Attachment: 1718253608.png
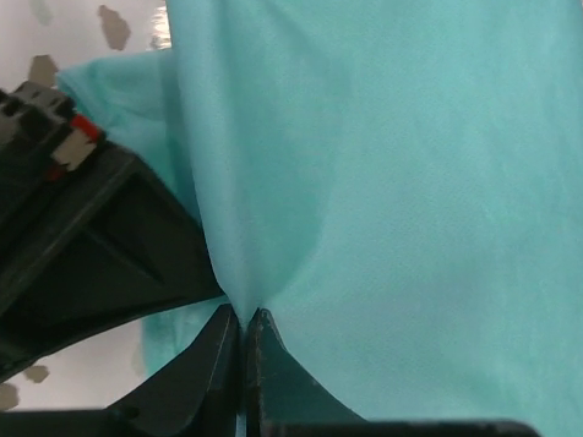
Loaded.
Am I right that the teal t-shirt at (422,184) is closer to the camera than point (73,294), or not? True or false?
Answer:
false
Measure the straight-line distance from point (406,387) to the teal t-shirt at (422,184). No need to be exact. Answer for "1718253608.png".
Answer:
9 centimeters
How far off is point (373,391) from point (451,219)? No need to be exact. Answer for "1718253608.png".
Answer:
8 centimeters
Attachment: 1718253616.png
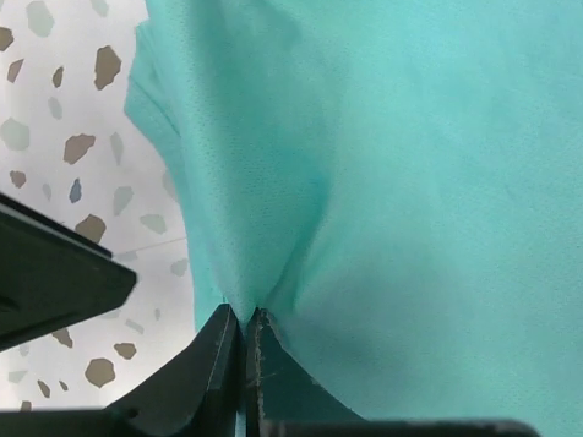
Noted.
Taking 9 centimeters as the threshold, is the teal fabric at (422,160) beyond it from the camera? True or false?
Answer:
true
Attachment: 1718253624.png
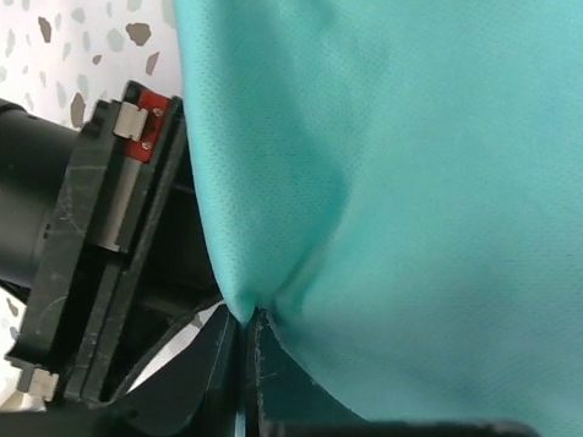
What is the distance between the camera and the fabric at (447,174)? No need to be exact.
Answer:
17 centimeters
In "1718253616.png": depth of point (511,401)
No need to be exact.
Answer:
16 centimeters
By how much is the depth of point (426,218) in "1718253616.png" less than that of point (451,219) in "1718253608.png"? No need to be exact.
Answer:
5 centimeters
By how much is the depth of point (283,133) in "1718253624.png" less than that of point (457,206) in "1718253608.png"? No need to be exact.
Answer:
5 centimeters
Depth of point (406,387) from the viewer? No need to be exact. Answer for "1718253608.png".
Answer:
22 centimeters
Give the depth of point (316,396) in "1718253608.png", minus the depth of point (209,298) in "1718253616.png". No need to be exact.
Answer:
-11 centimeters
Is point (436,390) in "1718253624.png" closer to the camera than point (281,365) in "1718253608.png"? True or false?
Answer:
false
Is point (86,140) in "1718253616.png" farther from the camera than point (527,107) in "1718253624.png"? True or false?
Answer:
true
